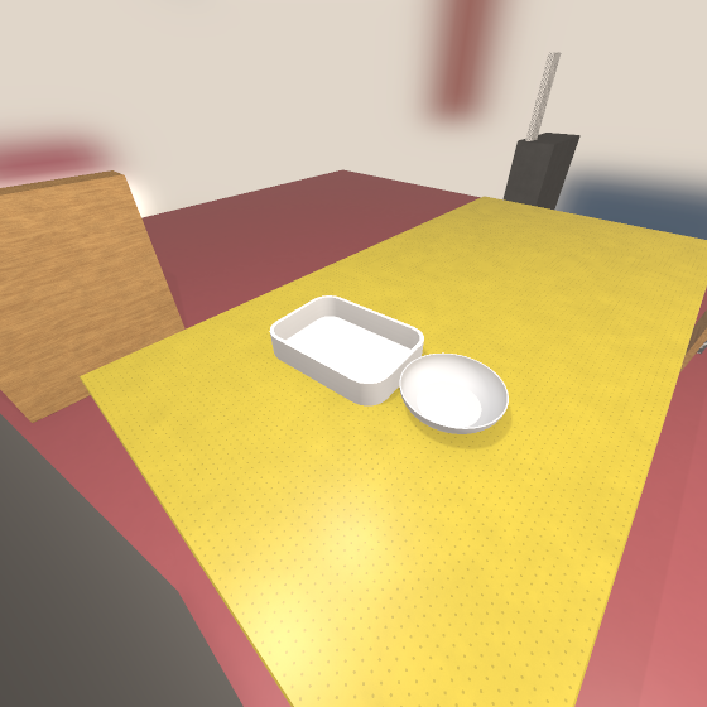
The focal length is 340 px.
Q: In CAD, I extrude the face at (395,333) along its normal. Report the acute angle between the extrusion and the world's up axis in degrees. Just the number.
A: 89
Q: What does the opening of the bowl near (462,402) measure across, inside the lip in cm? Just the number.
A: 16
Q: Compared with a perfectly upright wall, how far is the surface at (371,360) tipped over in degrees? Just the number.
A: 90
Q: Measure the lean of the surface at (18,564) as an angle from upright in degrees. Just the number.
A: 0
